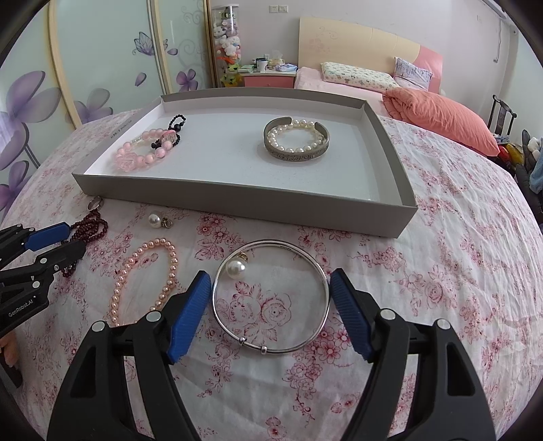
How long would a straight line from point <111, 296> to point <262, 327> be? [mm] Leave out the unit.
Answer:
111
When you look at this photo, can you tell me which of the two, point <229, 120> or point <271, 195>, is positioned farther away from the camera that took it?
Answer:
point <229, 120>
Determine whether point <128, 178> is positioned farther from the camera than point <191, 377>.
Answer:
yes
What's the distance to point <219, 284> from the camera position? [mm] Leave out the unit.
Answer:
122
